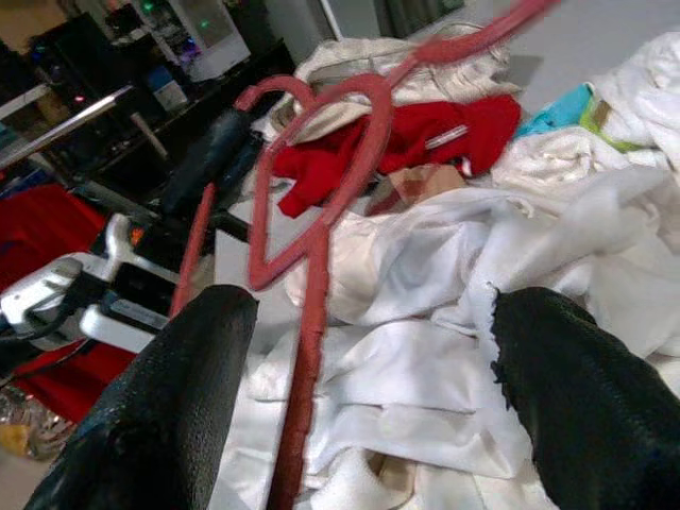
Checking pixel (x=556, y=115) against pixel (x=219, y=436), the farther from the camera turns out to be pixel (x=556, y=115).
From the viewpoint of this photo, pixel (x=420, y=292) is 31 cm away.
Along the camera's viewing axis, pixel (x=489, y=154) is 46 cm out.
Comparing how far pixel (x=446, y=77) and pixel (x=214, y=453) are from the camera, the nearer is pixel (x=214, y=453).
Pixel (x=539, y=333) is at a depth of 8 cm.
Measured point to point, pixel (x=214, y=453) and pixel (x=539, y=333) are 6 cm apart.
